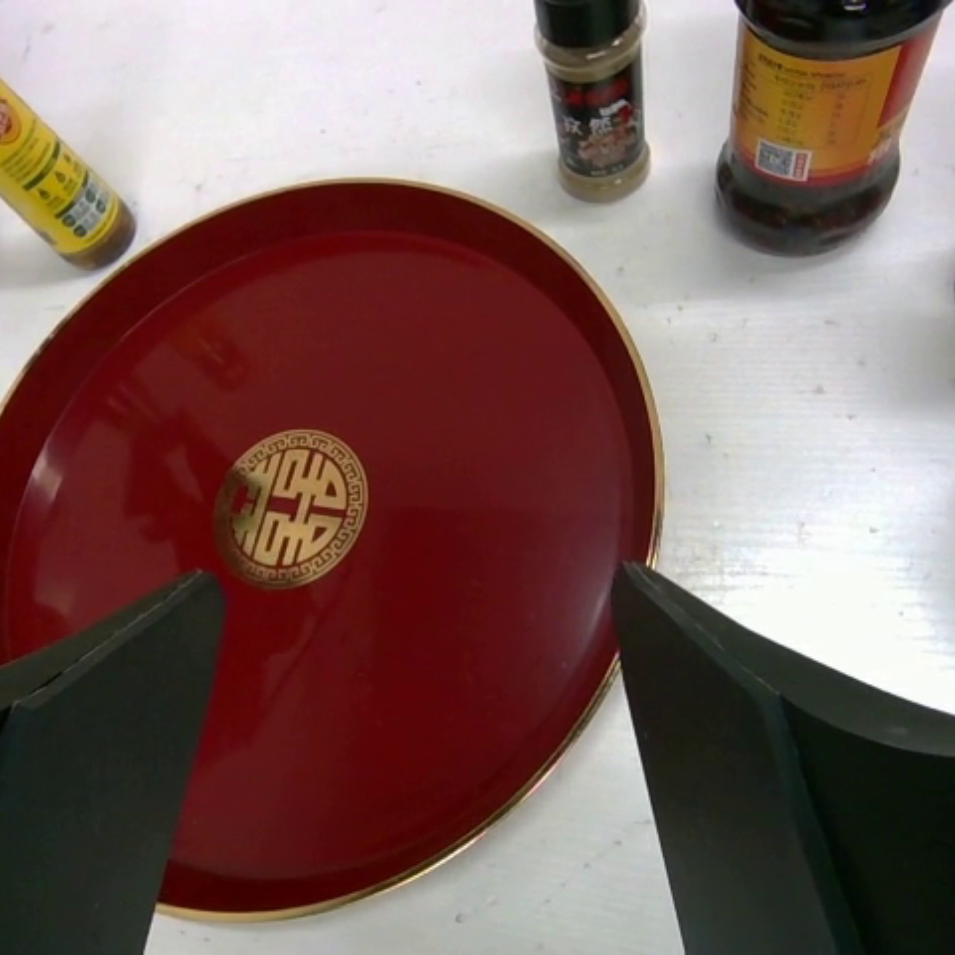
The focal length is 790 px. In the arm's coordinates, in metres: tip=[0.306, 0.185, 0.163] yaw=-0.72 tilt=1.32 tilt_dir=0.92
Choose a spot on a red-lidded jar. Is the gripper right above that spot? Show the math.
Red-lidded jar: at (828, 70)
Where the gripper would land: (540, 705)
Error right in the image ≈ 0.113 m
Error up in the image ≈ 0.163 m
Image right, in the arm's axes = (cos(yaw), sin(yaw)) = (cos(-0.72), sin(-0.72)) = (0.752, -0.659)
Image up, in the arm's axes = (-sin(yaw), cos(yaw)) = (0.659, 0.752)
Move = error right × image right + error up × image up = 0.113 × (0.752, -0.659) + 0.163 × (0.659, 0.752) = (0.192, 0.048) m
Goal = tip + move = (0.306, 0.185) + (0.192, 0.048) = (0.498, 0.233) m
Distance to move = √(0.192² + 0.048²) = 0.198 m
Lined up (within 0.02 m)? 0.198 ≥ 0.02, so no
